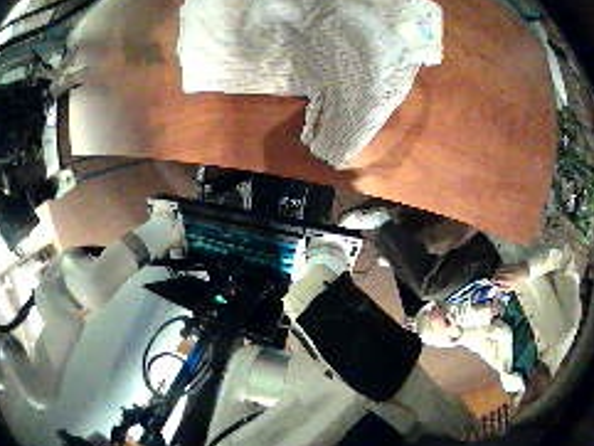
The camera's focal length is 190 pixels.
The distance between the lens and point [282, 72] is 0.231 m.
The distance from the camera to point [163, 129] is 0.305 m.
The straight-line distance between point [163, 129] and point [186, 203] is 0.200 m.
